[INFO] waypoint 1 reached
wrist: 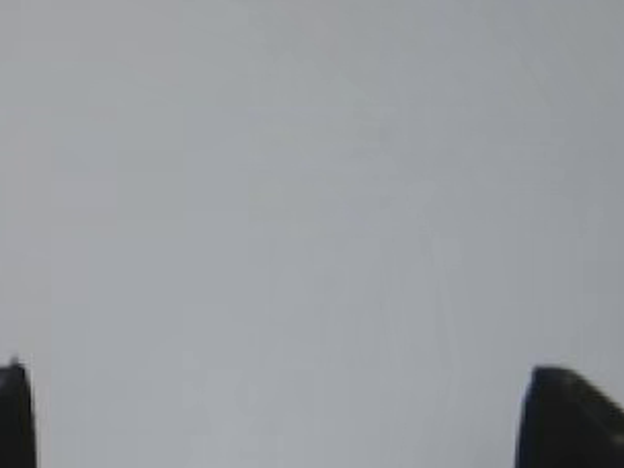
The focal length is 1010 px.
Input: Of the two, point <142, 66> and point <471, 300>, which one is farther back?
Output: Point <142, 66>.
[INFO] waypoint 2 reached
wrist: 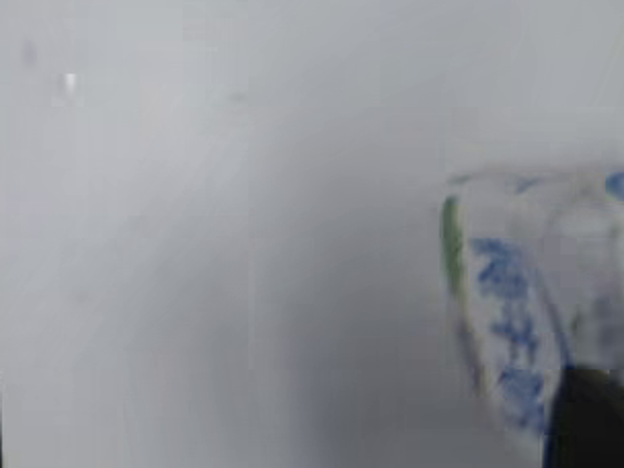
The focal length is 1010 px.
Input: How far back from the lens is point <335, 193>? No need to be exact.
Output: 275 mm.
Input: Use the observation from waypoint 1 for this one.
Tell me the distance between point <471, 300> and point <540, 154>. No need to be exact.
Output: 77 mm.
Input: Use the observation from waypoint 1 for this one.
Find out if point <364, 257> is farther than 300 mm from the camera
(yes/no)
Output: Yes.
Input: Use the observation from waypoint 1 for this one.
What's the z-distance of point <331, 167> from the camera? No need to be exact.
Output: 412 mm.
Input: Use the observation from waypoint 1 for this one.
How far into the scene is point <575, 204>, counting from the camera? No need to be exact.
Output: 400 mm.
